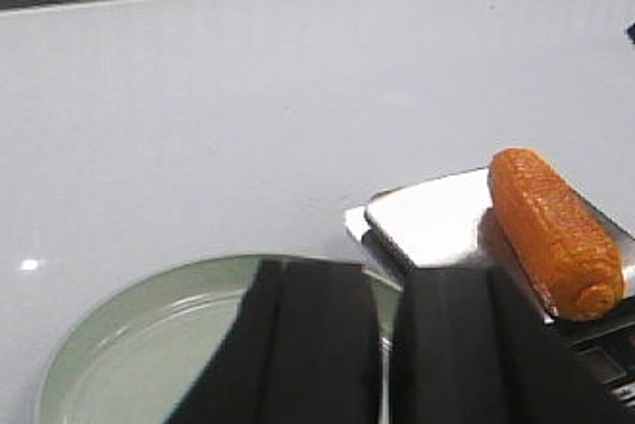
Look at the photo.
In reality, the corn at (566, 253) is 4 centimetres wide.
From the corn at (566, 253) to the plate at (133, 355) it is 22 centimetres.
